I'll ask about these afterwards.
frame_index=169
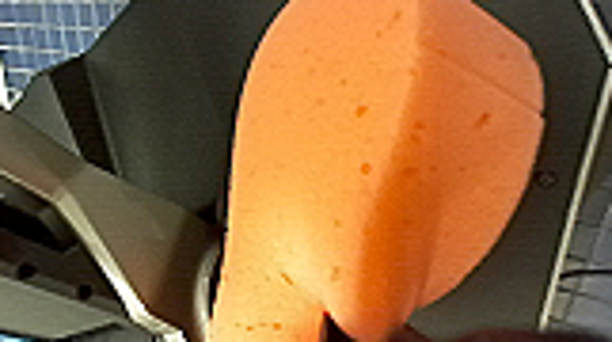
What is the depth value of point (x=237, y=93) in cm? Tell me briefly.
Roughly 26.0 centimetres.
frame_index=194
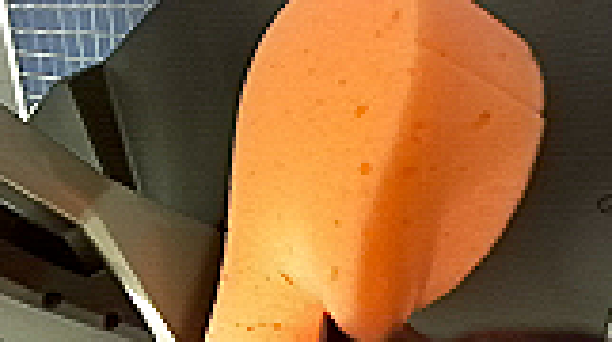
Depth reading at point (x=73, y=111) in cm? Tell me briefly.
36.1 centimetres.
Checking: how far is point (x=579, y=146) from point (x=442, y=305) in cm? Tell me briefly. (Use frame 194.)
They're about 12.1 centimetres apart.
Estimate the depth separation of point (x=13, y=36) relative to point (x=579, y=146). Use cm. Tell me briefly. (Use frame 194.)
Depth difference is 63.0 centimetres.
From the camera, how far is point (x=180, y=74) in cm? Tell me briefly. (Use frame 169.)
Roughly 32.3 centimetres from the viewpoint.
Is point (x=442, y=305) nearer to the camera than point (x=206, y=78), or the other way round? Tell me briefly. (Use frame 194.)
Point (x=442, y=305) is the nearer one.
